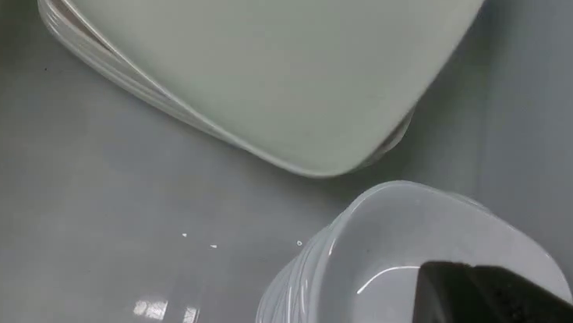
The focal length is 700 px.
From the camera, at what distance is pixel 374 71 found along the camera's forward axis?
17.45 inches

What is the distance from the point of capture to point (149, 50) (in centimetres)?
39.9

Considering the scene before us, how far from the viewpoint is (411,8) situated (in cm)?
47.1

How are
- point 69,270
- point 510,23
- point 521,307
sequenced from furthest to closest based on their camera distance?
point 510,23 > point 69,270 > point 521,307

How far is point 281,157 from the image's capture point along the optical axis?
0.39m

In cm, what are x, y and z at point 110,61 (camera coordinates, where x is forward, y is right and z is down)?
(38.6, -9.9, -5.6)

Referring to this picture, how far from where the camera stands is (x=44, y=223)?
378mm

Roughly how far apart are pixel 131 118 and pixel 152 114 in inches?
0.55

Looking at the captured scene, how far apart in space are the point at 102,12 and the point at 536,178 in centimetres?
27.0

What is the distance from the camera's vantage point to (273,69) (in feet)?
1.40

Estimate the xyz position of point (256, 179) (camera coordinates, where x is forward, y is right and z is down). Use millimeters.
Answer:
(433, -19, 11)

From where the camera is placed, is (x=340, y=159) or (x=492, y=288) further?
(x=340, y=159)

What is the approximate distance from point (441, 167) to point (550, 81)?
3.33 inches

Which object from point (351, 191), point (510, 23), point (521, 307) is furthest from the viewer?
point (510, 23)

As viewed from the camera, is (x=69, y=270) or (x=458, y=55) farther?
(x=458, y=55)

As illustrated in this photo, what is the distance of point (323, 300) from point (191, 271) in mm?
102

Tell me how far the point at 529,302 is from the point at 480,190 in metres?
0.39

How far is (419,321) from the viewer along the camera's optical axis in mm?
100

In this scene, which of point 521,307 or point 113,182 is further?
point 113,182

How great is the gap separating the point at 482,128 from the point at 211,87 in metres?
0.20

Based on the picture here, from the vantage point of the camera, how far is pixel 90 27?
37.8cm

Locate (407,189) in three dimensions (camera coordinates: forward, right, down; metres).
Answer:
(0.348, 0.057, 0.013)

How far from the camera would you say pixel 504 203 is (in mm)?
450
